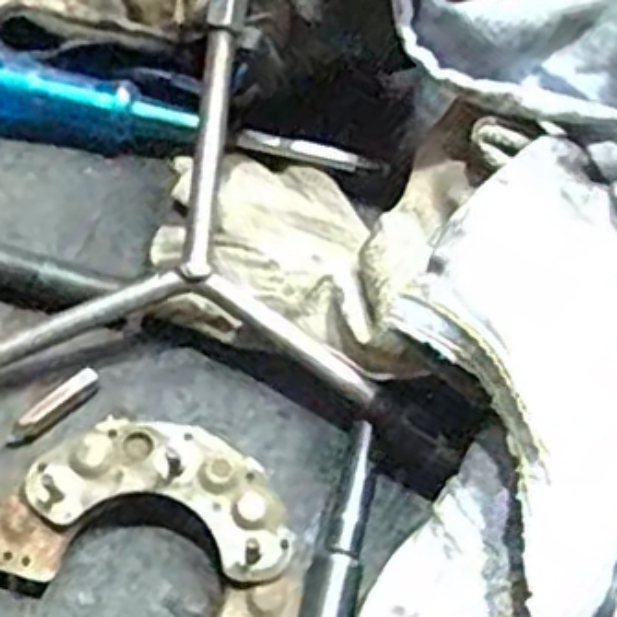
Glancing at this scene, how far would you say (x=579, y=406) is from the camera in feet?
0.933

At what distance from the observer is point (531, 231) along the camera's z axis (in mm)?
320

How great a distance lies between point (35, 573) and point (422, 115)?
0.218 m

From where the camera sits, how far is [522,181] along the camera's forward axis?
327mm

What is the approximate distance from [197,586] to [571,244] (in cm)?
15.7

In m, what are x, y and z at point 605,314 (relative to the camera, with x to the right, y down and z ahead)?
(0.085, 0.002, 0.303)

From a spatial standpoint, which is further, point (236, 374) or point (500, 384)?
point (236, 374)

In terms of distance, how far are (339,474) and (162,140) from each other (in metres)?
0.140

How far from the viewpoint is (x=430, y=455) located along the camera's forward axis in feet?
1.126

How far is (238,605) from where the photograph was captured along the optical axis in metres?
0.324

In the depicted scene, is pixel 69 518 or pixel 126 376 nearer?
pixel 69 518

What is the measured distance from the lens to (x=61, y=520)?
328mm

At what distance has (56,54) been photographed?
1.340ft

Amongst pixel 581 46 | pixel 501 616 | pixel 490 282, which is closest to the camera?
pixel 501 616

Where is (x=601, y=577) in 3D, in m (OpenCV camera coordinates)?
(0.076, 0.070, 0.273)

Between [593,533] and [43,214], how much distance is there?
0.766ft

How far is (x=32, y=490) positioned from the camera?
33.0cm

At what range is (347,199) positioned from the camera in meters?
0.389

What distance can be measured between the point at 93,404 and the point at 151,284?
46 mm

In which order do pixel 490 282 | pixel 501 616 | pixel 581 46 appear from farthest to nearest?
1. pixel 581 46
2. pixel 490 282
3. pixel 501 616

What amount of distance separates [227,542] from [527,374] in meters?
0.106

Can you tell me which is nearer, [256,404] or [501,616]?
[501,616]

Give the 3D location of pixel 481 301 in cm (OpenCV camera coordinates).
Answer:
(4.9, -0.2, 30.2)
